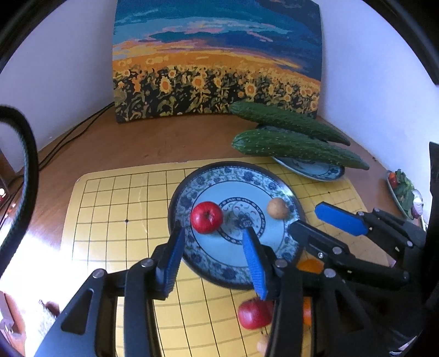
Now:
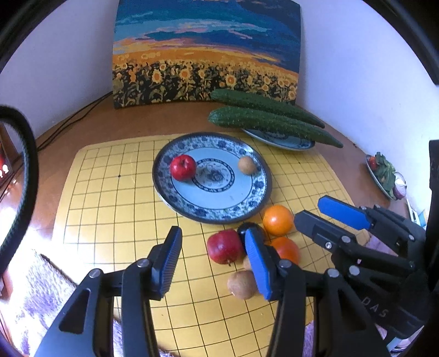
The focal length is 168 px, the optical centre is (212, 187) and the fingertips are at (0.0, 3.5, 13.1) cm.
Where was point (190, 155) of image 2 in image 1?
[214, 199]
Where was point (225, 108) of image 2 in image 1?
[253, 131]
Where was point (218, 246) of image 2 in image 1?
[251, 314]
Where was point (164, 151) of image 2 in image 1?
[180, 190]
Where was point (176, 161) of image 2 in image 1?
[198, 211]
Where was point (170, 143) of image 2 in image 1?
[187, 179]
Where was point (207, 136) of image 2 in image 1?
[230, 166]
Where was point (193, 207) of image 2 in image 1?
[220, 266]
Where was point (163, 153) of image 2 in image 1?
[179, 194]
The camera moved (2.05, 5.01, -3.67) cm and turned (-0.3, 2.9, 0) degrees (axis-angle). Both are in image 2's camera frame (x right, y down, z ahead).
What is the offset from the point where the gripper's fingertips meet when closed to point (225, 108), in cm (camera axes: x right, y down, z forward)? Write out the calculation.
Same point in image 1: (253, 131)
Lens distortion: too large to triangulate
Depth ≈ 23.1 cm
Right of the camera ≈ 1.9 cm
Down from the camera ≈ -11.8 cm
Offset = (right, down, depth) - fingertips = (1.9, -11.8, 23.1) - (0.0, 3.5, 13.1) = (1.9, -15.3, 10.0) cm
Would closing now pinch that exact spot? no
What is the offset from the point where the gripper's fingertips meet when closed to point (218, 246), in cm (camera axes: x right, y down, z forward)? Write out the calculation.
Same point in image 1: (251, 314)
Lens distortion: too large to triangulate
Depth ≈ 13.5 cm
Right of the camera ≈ 0.5 cm
Down from the camera ≈ 4.9 cm
Offset = (right, down, depth) - fingertips = (0.5, 4.9, 13.5) - (0.0, 3.5, 13.1) = (0.5, 1.4, 0.4) cm
Would closing now pinch that exact spot? maybe
